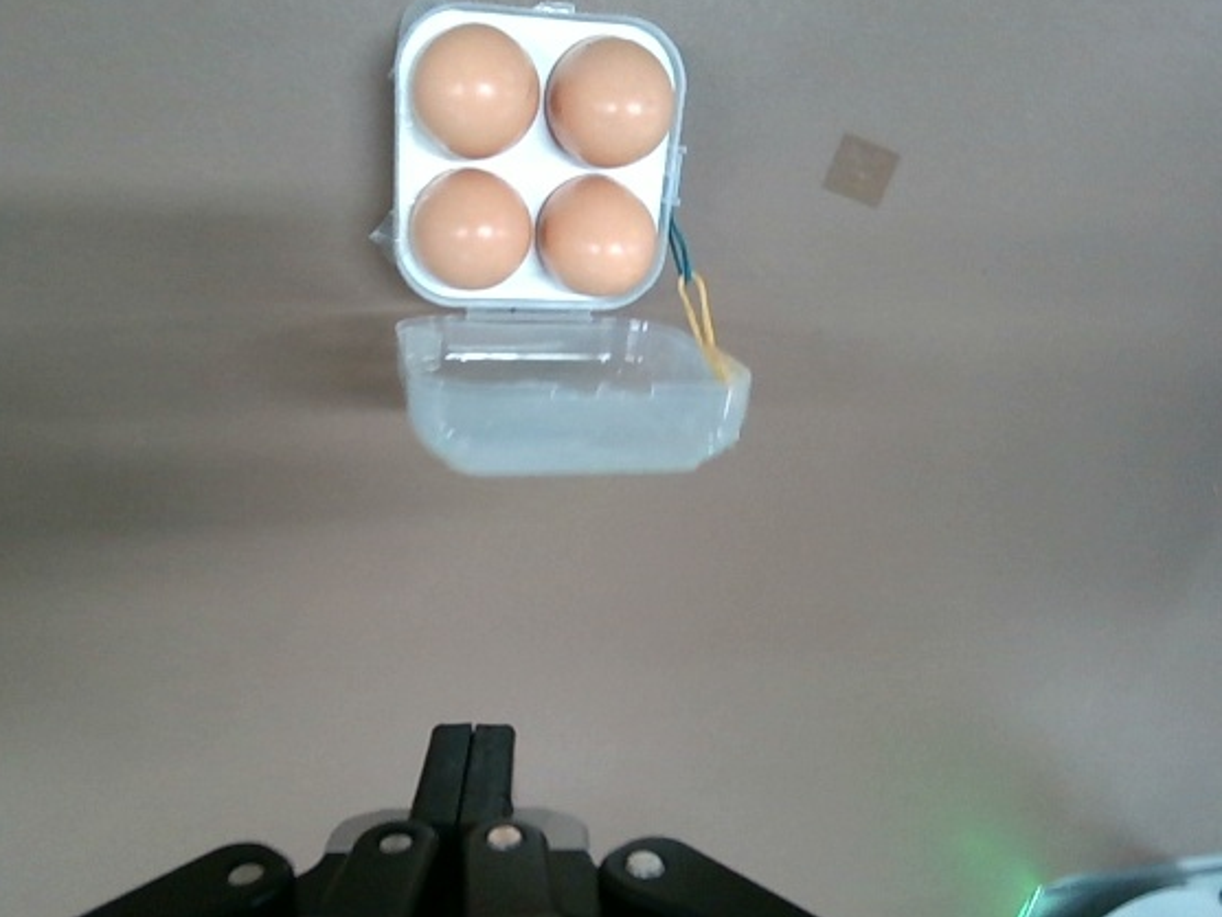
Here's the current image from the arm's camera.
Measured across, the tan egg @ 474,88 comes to 4 cm.
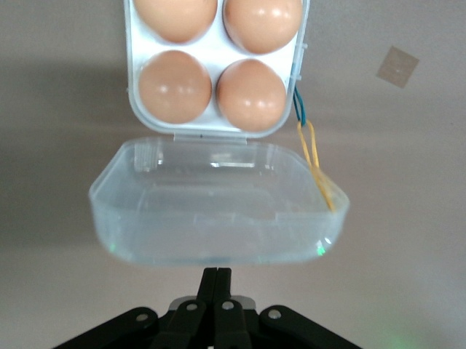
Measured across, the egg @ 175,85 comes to 4 cm.
